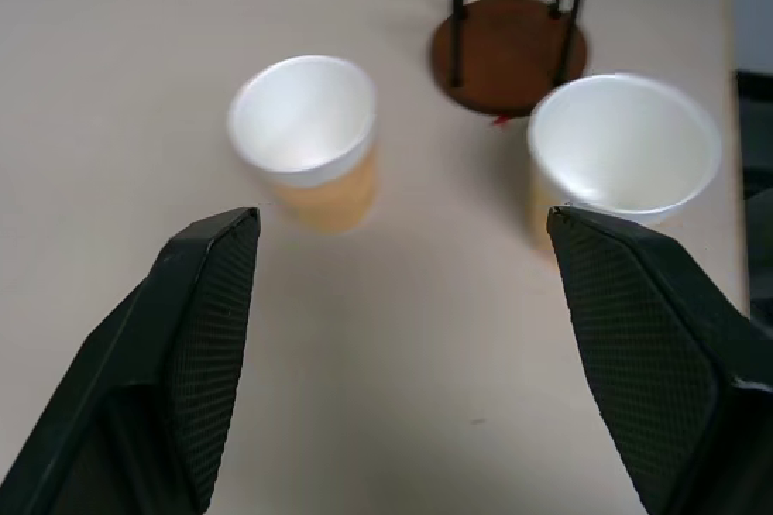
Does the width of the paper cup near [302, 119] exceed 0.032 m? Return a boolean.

True

